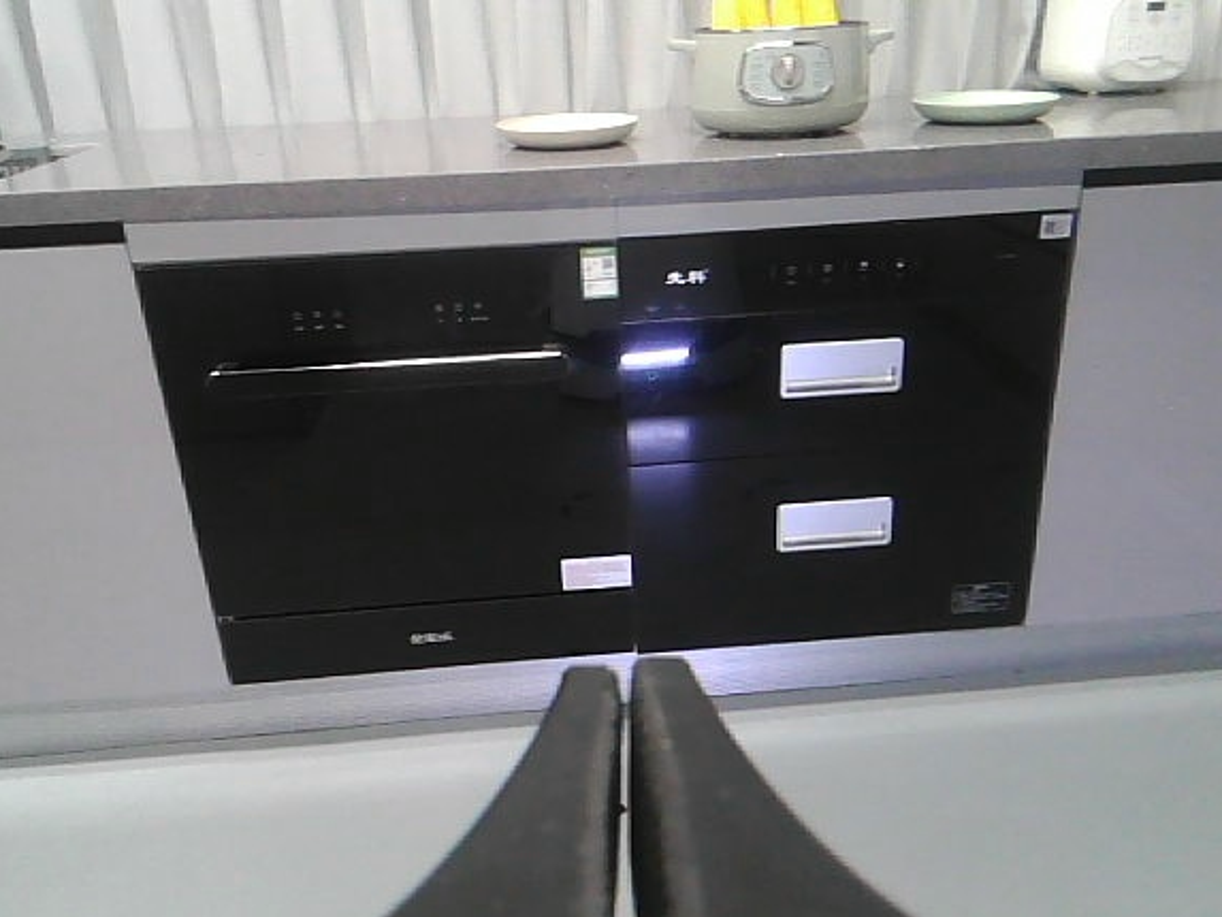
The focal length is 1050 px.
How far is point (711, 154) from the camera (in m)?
1.311
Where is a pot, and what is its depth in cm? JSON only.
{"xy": [760, 79], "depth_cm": 134.8}
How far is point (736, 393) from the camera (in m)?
1.412
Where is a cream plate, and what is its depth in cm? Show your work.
Location: (538, 129)
Opposite edges: (500, 131), (632, 131)
Apparent span = 632 - 500 = 132 px
Physical span ≈ 17.5 cm
Distance from the camera = focal length · physical span / apparent span = 1050 · 17.5 / 132 = 139.2 cm
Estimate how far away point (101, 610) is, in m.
1.457
